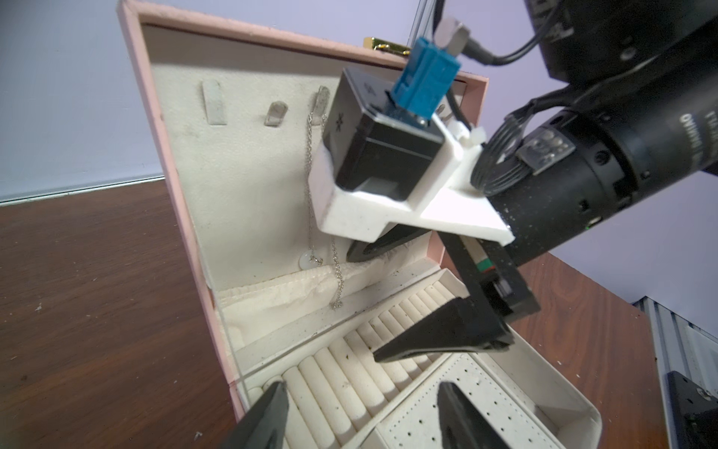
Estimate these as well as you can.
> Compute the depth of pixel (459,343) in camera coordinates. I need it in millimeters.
It's about 139 millimeters away.
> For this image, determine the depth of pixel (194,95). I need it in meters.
Pixel (194,95) sits about 0.111 meters away.
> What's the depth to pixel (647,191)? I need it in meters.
That's 0.119 meters.
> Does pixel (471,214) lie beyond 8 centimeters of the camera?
yes
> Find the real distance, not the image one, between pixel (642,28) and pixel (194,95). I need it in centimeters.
Around 18.6 centimeters, point to point.
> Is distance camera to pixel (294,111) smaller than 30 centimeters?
yes
